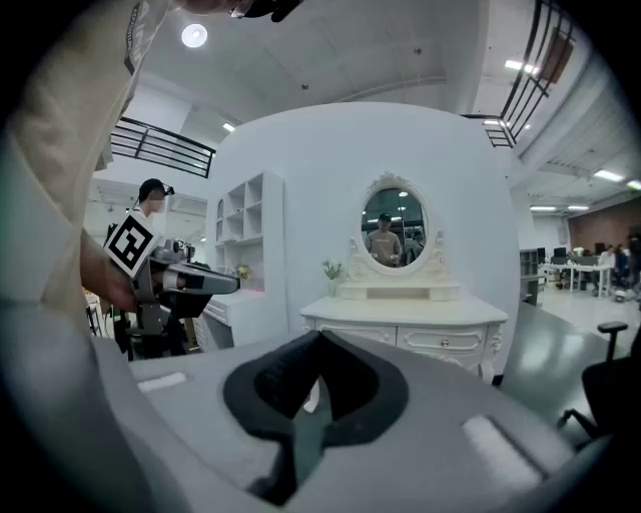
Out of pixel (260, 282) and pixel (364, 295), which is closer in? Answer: pixel (364, 295)
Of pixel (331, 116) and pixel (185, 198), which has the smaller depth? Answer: pixel (331, 116)
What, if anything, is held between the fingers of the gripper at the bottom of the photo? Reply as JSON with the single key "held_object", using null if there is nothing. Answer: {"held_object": null}
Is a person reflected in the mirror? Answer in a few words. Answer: Yes, a person is reflected.
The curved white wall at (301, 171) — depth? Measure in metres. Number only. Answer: 1.41
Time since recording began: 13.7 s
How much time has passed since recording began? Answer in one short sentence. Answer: 13.7 seconds have passed since recording began.
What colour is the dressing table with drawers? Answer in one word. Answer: White
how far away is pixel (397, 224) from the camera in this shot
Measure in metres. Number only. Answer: 1.01
